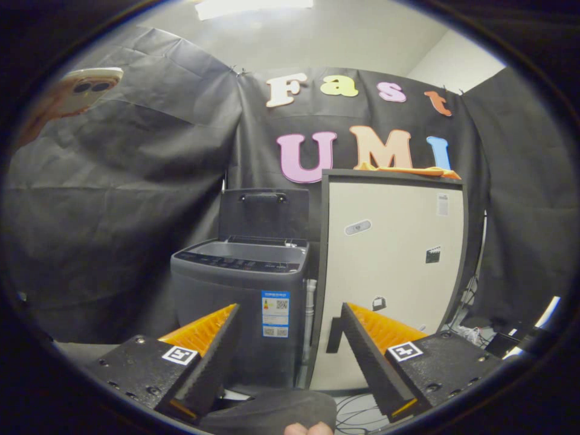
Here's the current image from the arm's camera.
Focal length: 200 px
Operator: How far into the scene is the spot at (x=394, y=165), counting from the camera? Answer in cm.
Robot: Approximately 83.5 centimeters.
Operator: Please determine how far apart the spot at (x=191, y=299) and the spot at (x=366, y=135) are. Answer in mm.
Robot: Approximately 1030 millimeters.
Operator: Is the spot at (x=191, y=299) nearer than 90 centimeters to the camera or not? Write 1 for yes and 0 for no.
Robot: 1
